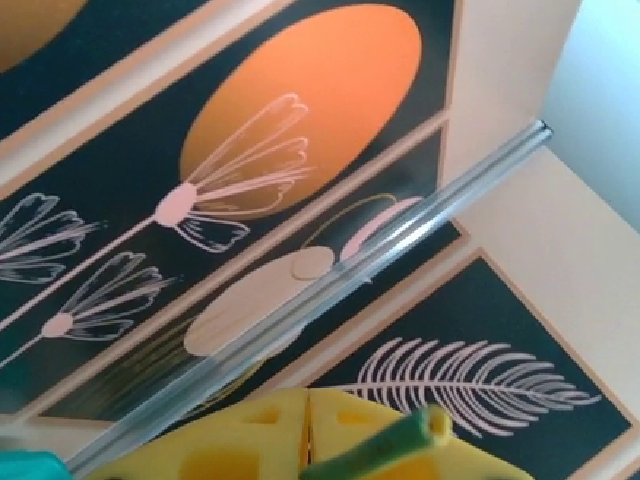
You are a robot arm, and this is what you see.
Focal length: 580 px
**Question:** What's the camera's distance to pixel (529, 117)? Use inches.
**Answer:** around 36.4 in

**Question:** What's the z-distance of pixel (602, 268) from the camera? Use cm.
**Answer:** around 88.5 cm

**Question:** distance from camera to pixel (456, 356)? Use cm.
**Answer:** around 88.2 cm

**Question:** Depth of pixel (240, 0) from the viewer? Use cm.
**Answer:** around 36.1 cm

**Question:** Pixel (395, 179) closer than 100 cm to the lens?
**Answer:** yes

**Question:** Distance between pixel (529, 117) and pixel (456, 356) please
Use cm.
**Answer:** around 39.3 cm

